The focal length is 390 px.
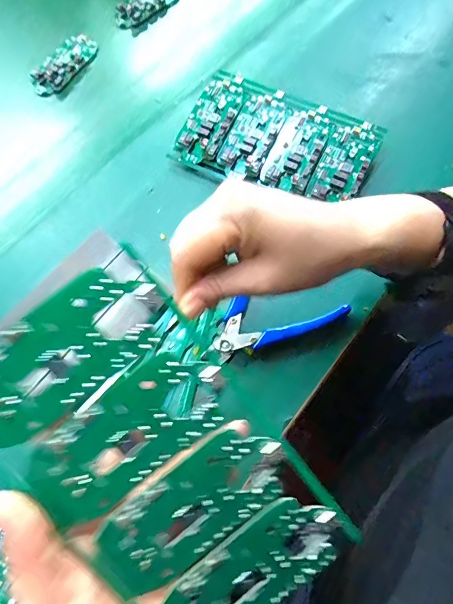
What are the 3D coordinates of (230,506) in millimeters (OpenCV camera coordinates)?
(2, 100, 190)

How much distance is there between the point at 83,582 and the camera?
0.561 ft

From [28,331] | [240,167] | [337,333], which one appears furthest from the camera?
[240,167]

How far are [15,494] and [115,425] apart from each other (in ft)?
0.158

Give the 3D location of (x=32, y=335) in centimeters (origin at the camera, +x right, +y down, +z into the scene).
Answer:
(-8.6, 1.5, 17.3)

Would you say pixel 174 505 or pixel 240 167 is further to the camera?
pixel 240 167

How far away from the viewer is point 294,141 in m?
0.396

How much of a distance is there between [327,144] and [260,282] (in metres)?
0.248

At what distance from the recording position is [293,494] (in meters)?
0.194

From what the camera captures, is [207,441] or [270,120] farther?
[270,120]

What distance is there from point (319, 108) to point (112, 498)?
0.398 m

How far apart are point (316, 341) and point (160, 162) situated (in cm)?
23.8

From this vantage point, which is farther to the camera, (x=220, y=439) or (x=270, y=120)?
(x=270, y=120)

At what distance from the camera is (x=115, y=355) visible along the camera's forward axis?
0.178 meters

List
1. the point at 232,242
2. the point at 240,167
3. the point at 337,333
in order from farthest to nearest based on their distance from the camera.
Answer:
the point at 240,167, the point at 337,333, the point at 232,242

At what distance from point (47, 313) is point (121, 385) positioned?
0.151ft

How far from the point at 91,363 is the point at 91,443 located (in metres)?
0.037

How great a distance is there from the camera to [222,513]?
0.624 ft

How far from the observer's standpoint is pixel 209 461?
18.6cm

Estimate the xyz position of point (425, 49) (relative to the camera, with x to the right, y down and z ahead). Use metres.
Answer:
(0.238, -0.302, 0.466)

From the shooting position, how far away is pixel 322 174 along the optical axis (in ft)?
1.253

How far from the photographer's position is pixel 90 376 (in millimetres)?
177

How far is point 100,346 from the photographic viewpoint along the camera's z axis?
177 mm
